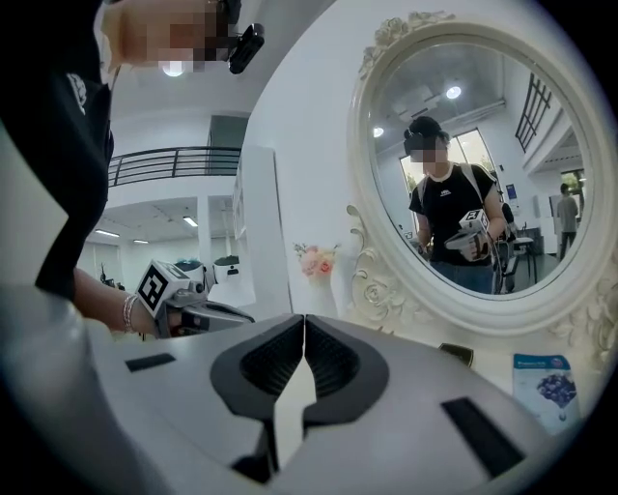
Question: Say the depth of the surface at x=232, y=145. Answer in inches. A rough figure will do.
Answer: Measured from the camera, the surface at x=232, y=145 is 116 inches away.

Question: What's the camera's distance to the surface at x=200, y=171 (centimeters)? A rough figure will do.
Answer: The surface at x=200, y=171 is at a depth of 261 centimeters.

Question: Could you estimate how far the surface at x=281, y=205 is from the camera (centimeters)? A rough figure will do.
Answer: In this image, the depth of the surface at x=281, y=205 is roughly 99 centimeters.

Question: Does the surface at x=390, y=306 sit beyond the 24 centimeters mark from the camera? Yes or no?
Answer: yes

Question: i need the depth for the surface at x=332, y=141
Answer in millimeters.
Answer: The surface at x=332, y=141 has a depth from the camera of 426 millimeters.

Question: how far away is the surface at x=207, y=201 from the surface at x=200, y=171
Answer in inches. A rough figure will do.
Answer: Measured in 3D, the distance from the surface at x=200, y=171 to the surface at x=207, y=201 is 34 inches.

